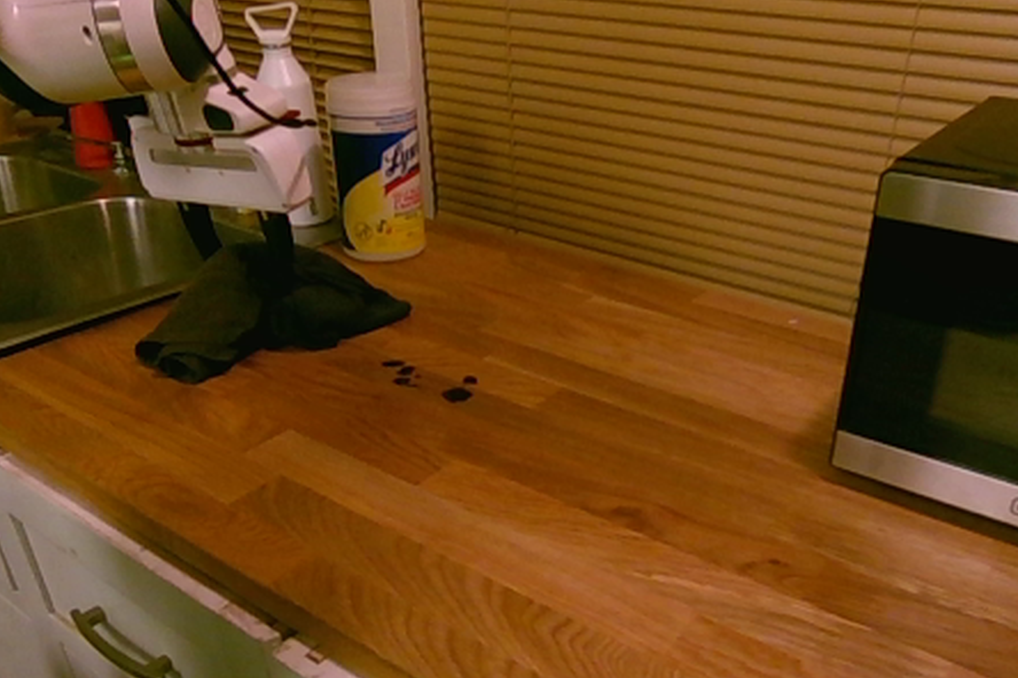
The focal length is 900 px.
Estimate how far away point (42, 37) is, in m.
0.687
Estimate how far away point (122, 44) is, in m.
0.694
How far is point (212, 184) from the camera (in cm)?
87.6
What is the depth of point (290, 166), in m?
0.836
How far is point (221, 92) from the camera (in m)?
0.815
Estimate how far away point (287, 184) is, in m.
0.837
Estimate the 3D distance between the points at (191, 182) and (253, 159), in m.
0.098
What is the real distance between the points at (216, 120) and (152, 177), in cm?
15.0
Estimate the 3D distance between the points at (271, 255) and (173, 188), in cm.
12.0
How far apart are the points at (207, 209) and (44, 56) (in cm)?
24.8
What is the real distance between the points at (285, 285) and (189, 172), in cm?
13.8
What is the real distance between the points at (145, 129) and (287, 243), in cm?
16.9
